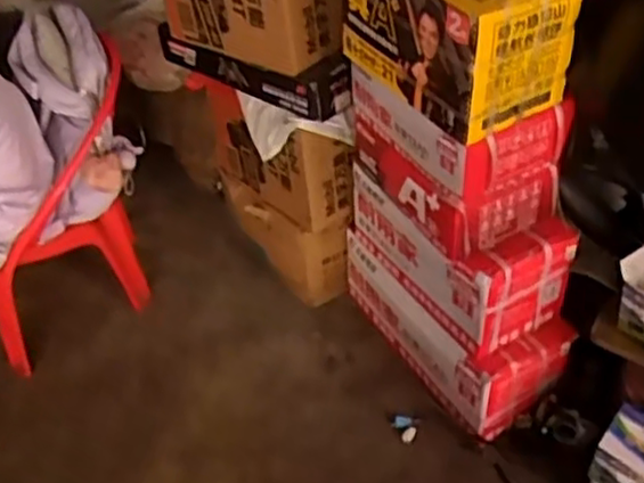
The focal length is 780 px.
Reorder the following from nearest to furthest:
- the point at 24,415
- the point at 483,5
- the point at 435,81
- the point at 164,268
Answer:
1. the point at 483,5
2. the point at 435,81
3. the point at 24,415
4. the point at 164,268

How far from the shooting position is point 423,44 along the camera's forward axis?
3.688ft

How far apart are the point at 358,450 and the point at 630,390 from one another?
1.723 ft

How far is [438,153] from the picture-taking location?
122.7 cm

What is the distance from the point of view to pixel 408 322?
1.610 meters

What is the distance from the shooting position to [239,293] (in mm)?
1850

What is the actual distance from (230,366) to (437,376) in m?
0.449

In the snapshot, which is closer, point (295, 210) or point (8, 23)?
point (295, 210)

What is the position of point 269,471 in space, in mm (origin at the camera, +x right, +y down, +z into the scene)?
(-102, 445, 1507)

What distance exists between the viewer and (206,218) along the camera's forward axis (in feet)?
7.276

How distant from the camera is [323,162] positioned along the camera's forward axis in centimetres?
159.2

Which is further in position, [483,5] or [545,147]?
[545,147]

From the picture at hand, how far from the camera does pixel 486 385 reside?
4.629ft

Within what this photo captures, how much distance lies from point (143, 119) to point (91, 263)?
1.541ft

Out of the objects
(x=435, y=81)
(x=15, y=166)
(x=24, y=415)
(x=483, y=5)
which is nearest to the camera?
(x=483, y=5)

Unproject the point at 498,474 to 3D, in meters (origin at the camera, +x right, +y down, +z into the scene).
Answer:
(0.337, 0.444, 1.478)

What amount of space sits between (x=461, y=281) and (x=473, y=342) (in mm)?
148

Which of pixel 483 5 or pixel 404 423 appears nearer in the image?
pixel 483 5

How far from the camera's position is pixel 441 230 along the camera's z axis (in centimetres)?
130.6

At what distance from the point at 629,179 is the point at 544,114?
0.537 ft

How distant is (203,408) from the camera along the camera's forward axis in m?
1.607

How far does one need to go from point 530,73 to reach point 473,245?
1.049ft

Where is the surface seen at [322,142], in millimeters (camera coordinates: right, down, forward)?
(0, -196, 1544)
